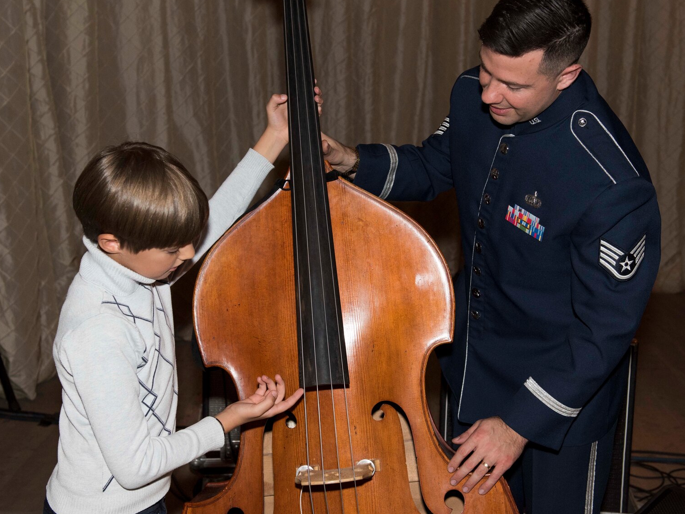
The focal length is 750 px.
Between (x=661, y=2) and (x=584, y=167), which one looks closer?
(x=584, y=167)

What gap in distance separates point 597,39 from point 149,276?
2.62 m

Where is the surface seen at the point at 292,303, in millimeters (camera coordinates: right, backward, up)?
(-82, -1230, -76)

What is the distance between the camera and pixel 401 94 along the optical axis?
120 inches

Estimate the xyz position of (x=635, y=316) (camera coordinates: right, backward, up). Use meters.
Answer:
(0.47, -1.20, -0.09)

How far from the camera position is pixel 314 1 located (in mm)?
2882

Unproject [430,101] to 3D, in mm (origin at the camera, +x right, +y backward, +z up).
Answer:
(367, -3104, 649)

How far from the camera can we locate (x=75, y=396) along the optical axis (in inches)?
44.4

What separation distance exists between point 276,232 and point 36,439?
1627 mm

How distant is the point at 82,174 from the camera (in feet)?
3.47

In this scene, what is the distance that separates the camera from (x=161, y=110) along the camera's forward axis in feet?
8.97

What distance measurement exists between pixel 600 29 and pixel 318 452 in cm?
262

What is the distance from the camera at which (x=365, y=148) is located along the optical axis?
1.53 m

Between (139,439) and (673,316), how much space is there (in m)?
2.84

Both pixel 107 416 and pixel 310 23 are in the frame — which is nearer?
pixel 107 416

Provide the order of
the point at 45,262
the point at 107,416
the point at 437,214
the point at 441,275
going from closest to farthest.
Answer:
the point at 107,416, the point at 441,275, the point at 45,262, the point at 437,214

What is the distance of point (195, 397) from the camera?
2675mm

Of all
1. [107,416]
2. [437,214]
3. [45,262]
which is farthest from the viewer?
[437,214]

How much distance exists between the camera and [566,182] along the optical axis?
4.13 feet

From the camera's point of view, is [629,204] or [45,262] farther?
[45,262]

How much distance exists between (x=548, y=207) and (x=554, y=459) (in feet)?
1.53

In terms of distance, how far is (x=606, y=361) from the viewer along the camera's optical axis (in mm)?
1225

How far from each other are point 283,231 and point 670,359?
223 cm
